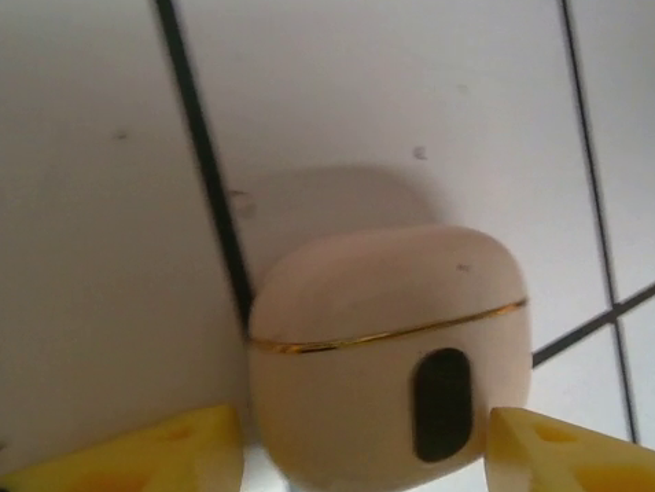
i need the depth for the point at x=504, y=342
Approximately 3.8 in.

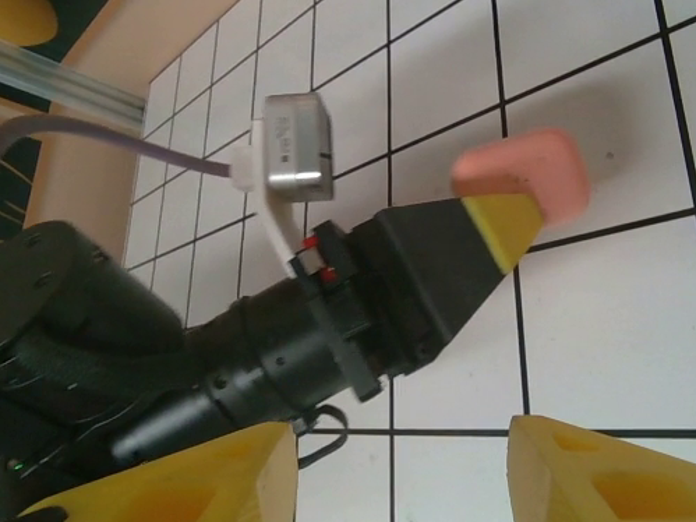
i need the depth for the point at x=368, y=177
Approximately 16.9 in.

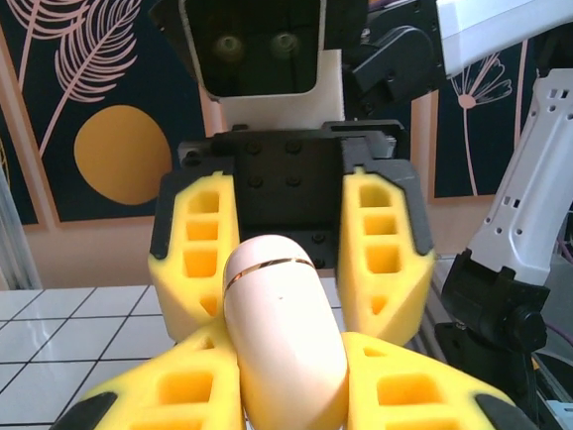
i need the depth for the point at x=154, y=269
Approximately 4.7 in.

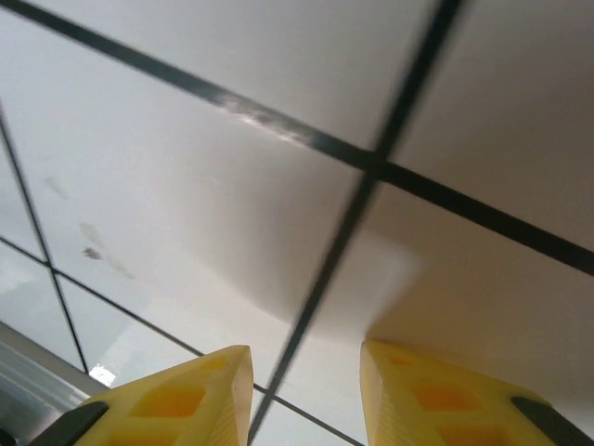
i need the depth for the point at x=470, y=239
Approximately 2.5 in.

